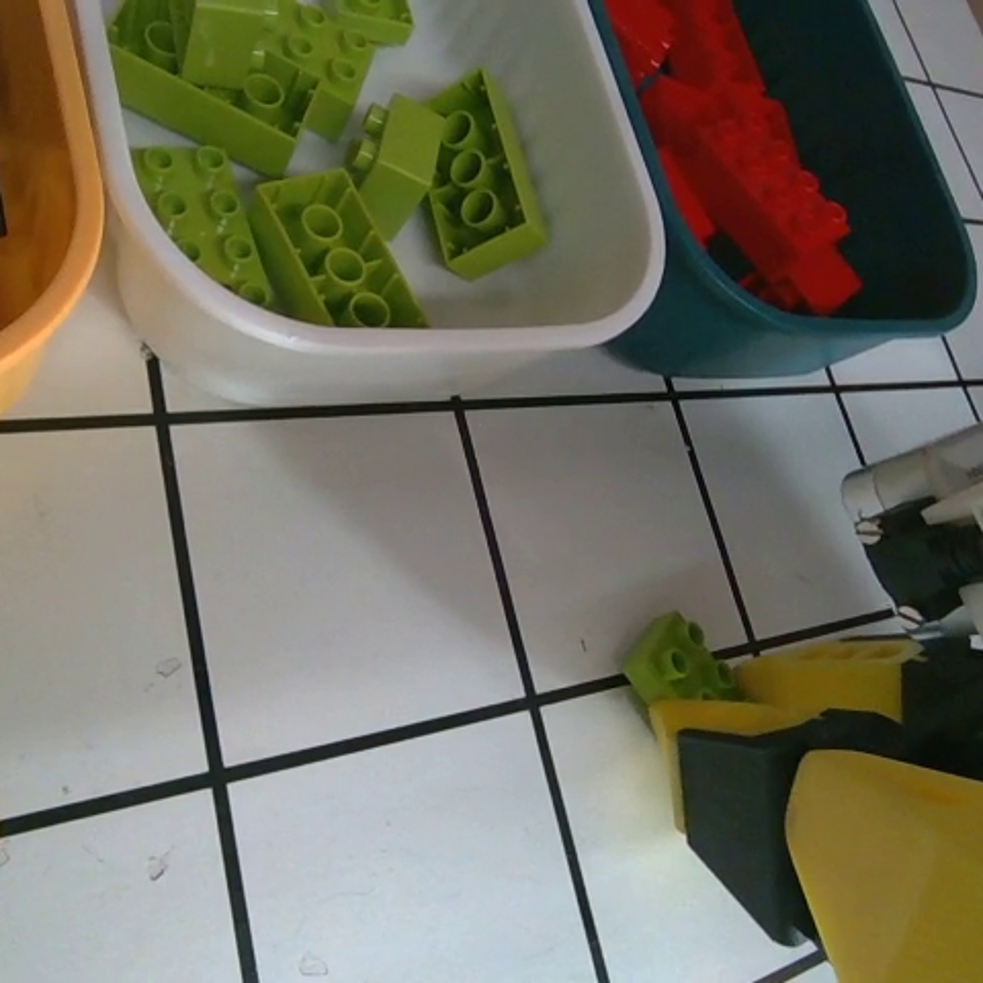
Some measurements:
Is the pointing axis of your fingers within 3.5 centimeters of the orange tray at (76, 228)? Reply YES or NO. NO
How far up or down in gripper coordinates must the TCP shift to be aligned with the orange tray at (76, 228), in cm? up: 4.8 centimeters
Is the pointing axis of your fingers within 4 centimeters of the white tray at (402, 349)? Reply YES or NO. YES
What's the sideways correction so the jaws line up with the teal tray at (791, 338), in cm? right: 13.6 centimeters
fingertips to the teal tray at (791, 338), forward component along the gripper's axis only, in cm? 19.6 centimeters
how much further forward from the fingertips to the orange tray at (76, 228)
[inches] 4.2 inches
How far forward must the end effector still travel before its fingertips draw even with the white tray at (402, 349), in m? 0.121 meters
